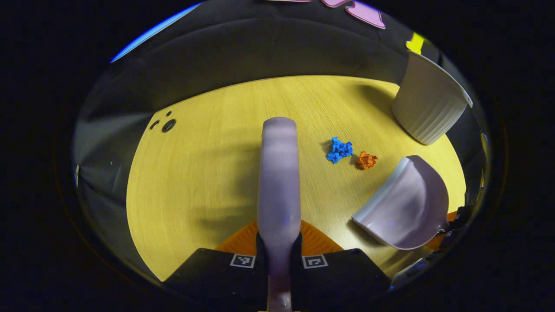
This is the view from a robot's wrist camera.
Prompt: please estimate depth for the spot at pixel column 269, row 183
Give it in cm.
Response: Maybe 10.7 cm.

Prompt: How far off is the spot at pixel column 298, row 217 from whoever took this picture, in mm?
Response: Depth: 99 mm.

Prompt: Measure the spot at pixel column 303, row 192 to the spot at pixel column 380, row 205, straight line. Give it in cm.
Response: It comes to 13.7 cm.

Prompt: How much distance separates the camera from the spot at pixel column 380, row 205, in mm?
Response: 167 mm from the camera.

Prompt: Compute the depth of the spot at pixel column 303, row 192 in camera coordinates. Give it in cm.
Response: I'd estimate 19.9 cm.

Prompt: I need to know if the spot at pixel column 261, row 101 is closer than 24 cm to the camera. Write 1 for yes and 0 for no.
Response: 0

